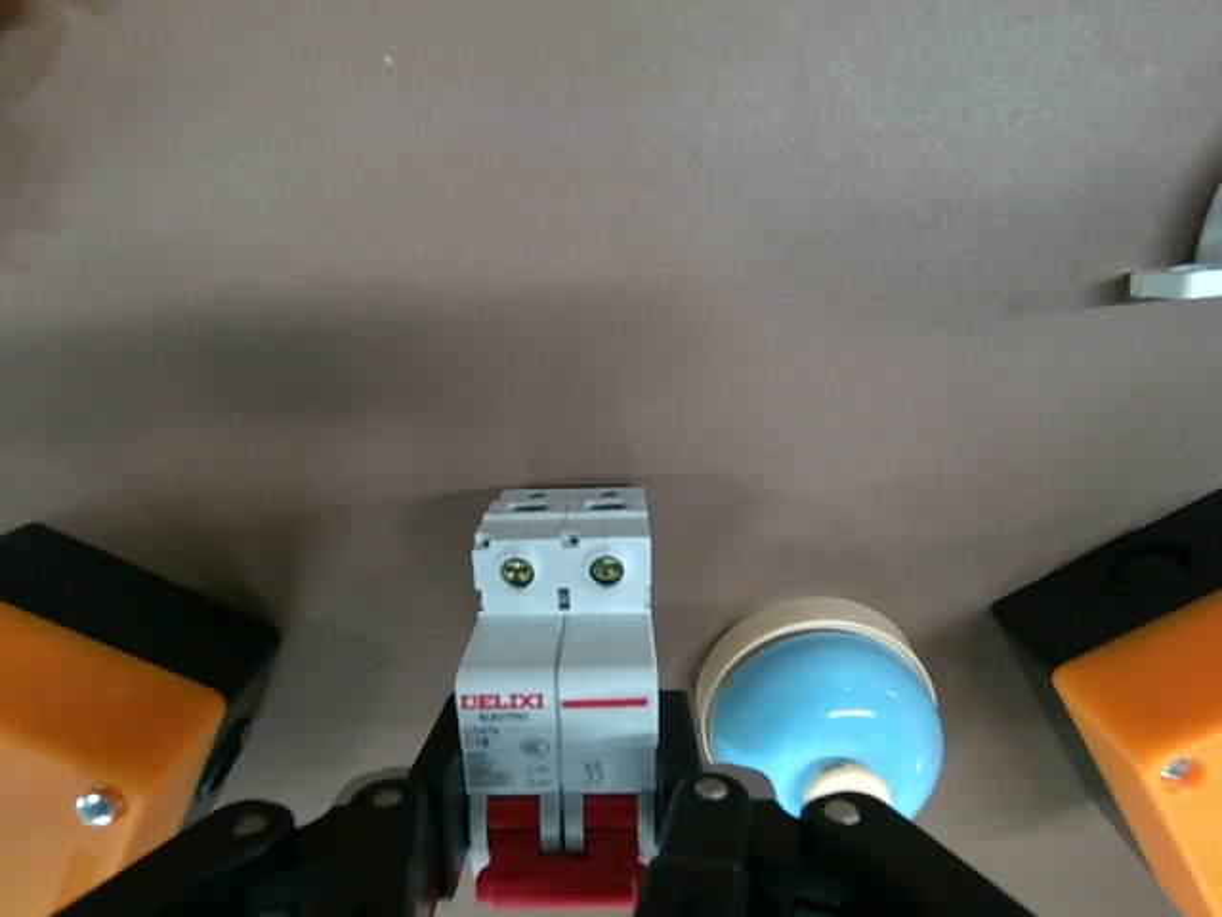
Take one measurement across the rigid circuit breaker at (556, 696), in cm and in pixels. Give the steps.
True size ≈ 3.7 cm
Edge pixels: (457, 696), (657, 696)
Apparent size = 657 − 457 = 200 px
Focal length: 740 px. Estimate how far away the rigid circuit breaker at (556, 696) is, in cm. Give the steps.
Distance = focal length × true size / apparent size = 740 × 3.7 / 200 = 13.7 cm
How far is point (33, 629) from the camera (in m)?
0.171
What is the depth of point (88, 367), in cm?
18.6
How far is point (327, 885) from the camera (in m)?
0.089
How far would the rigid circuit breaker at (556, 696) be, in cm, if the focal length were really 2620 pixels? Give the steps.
Distance = focal length × true size / apparent size = 2620 × 3.7 / 200 = 48.5 cm
